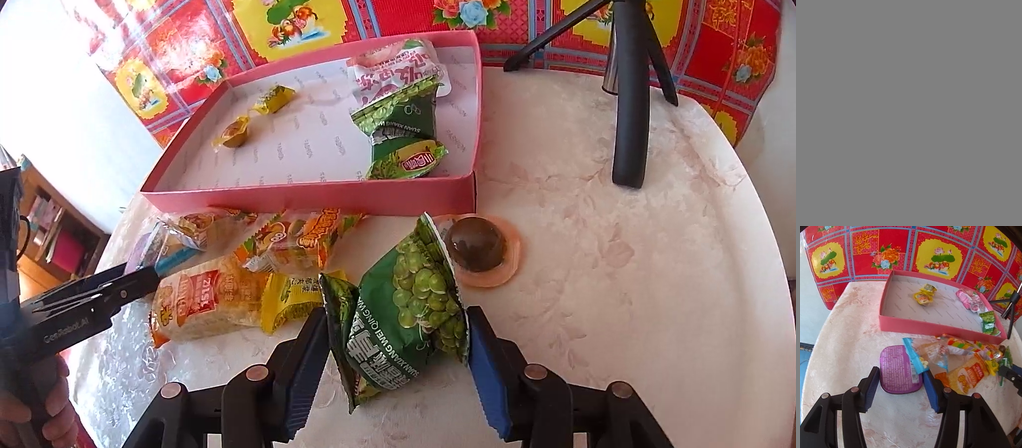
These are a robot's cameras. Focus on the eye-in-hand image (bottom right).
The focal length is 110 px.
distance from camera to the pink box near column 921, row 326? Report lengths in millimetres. 141 millimetres
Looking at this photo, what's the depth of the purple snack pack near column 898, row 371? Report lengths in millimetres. 101 millimetres
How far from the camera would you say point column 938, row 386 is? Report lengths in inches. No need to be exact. 3 inches
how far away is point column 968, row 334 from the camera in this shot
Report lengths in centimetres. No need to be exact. 15 centimetres
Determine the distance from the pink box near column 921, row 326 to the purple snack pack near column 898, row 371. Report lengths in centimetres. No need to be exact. 7 centimetres
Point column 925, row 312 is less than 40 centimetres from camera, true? yes
